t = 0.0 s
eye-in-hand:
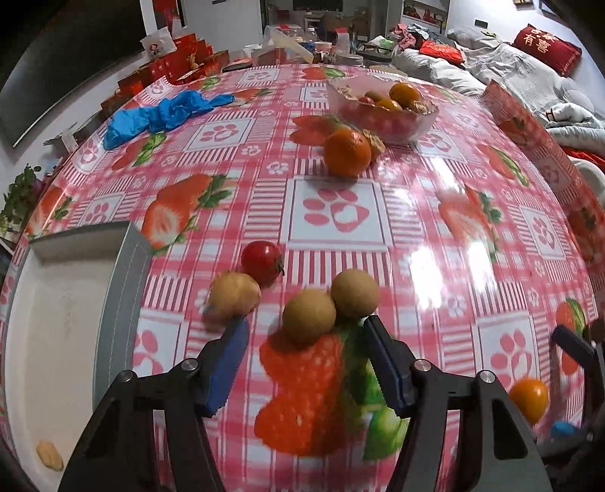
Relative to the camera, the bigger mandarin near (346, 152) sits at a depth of 16.1 centimeters.
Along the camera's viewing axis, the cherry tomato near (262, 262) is 12.8 centimeters out.
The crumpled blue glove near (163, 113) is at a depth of 25.4 centimeters.
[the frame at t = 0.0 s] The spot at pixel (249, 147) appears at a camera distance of 21.1 centimeters.
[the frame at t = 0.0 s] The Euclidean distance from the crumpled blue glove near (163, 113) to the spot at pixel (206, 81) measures 20.1 centimeters.
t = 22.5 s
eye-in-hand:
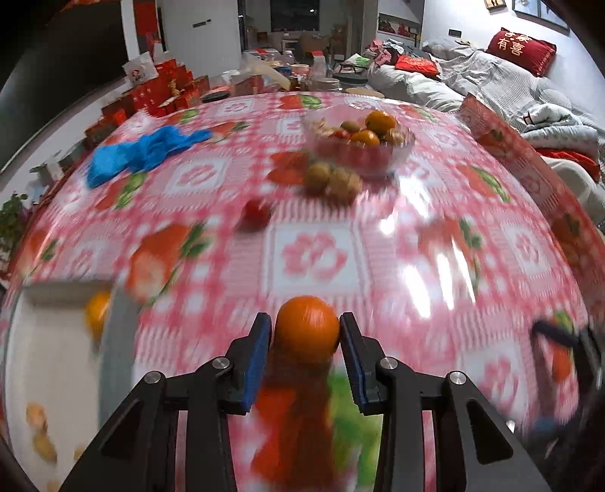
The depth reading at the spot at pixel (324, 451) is 9.6 centimeters.
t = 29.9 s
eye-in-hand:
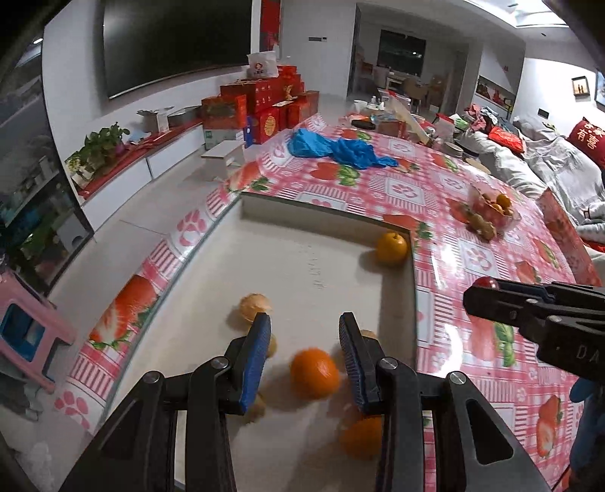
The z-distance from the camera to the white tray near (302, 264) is 24.4 centimeters.
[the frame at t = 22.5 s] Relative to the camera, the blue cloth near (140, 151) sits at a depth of 26.5 centimeters.
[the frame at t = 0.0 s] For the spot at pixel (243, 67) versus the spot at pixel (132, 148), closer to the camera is the spot at pixel (132, 148).
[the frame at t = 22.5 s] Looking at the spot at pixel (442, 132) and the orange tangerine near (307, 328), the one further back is the spot at pixel (442, 132).
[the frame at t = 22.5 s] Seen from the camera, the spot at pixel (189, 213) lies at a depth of 20.1 centimeters.
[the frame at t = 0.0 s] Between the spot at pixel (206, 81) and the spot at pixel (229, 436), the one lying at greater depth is the spot at pixel (206, 81).
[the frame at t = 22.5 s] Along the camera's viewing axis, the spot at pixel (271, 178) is 23.0 centimeters out.
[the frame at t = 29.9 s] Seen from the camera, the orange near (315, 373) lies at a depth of 13.5 centimeters.
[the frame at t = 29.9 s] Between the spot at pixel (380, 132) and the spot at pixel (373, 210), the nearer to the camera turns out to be the spot at pixel (373, 210).
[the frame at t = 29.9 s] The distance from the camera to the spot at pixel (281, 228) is 27.9 centimeters.
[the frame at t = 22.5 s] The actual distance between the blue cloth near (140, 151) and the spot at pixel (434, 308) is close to 41.6 centimeters.
